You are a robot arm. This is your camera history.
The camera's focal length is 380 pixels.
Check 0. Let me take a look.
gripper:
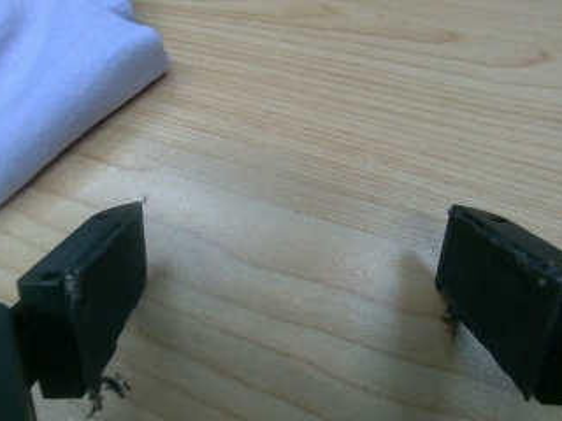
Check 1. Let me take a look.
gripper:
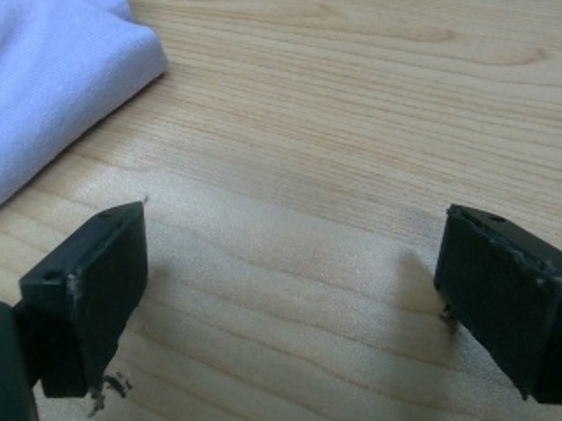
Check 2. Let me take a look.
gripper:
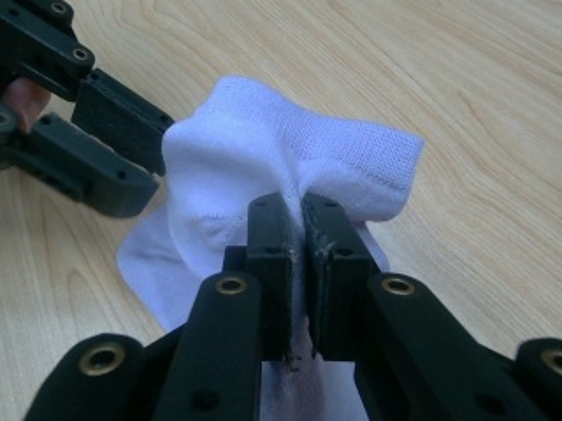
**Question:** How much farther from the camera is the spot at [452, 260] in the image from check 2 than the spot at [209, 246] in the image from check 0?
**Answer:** 66 mm

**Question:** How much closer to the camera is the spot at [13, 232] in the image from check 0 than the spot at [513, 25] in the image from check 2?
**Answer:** 153 mm

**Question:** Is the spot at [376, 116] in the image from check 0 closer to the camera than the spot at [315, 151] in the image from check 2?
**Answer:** no

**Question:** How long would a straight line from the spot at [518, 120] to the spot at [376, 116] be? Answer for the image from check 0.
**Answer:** roughly 48 mm

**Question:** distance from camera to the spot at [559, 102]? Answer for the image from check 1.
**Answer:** roughly 139 mm

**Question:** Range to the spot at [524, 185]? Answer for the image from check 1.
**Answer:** roughly 121 mm

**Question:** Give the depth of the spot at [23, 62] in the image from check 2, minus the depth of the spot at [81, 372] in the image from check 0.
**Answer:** 77 mm

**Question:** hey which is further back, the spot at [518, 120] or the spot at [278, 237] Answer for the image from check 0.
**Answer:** the spot at [518, 120]

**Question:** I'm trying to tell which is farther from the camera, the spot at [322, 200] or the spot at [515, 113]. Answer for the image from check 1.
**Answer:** the spot at [515, 113]

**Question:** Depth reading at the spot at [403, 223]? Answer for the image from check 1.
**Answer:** roughly 112 mm

